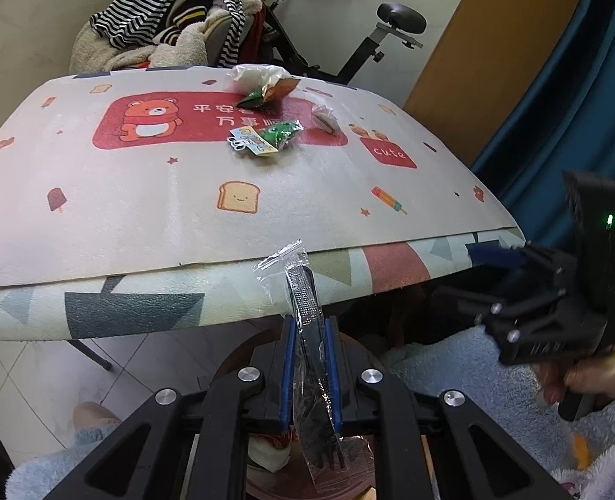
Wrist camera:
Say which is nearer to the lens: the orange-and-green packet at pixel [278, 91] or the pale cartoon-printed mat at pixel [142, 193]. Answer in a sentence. It looks like the pale cartoon-printed mat is nearer.
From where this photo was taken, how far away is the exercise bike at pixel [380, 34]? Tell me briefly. About 79.9 cm from the camera.
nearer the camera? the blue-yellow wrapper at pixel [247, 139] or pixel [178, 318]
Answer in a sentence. The closer one is pixel [178, 318].
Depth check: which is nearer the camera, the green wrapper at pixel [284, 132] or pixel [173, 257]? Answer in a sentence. It looks like pixel [173, 257] is nearer.
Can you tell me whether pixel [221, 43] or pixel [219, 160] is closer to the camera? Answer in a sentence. Pixel [219, 160] is the nearer one.
